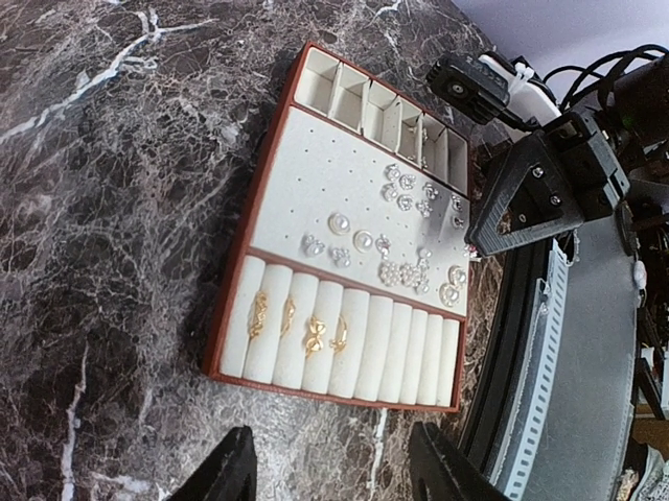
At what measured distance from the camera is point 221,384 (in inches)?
6.37

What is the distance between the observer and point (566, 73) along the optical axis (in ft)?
1.55

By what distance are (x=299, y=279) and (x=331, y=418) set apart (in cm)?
8.2

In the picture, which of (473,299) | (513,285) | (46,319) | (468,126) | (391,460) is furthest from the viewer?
(468,126)

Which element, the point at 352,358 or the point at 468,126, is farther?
the point at 468,126

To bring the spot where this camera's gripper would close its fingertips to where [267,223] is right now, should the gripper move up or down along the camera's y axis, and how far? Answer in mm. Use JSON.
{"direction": "up", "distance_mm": 67}

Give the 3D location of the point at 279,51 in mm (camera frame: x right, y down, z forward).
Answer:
(-33, -143, 227)

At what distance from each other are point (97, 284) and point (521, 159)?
0.790ft

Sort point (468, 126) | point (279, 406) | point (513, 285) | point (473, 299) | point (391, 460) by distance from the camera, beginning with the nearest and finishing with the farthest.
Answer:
1. point (279, 406)
2. point (391, 460)
3. point (473, 299)
4. point (513, 285)
5. point (468, 126)

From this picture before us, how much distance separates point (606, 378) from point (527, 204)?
0.40 metres

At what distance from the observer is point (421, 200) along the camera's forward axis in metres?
0.22

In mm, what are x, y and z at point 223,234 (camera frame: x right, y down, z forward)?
(-53, -9, 180)

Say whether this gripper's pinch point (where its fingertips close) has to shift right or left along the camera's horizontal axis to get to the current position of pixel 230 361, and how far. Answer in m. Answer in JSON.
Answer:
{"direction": "left", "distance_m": 0.044}

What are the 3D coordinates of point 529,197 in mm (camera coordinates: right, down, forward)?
(136, -36, 212)

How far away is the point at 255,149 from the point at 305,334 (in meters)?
0.11

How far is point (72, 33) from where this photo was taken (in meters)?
0.15

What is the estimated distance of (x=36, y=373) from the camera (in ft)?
0.39

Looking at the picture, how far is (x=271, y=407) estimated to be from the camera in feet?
0.56

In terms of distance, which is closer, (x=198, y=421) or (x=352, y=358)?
(x=198, y=421)

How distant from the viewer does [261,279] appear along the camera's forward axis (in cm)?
16.2

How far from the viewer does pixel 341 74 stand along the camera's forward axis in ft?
0.75

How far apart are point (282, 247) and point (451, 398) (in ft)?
0.46

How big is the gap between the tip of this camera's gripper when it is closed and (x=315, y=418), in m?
0.10

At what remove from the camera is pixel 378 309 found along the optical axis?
188 mm

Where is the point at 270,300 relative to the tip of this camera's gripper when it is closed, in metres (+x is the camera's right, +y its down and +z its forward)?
(-0.028, -0.032, 0.070)

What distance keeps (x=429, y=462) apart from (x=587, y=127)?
205 millimetres

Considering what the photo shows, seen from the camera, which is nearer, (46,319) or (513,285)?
(46,319)
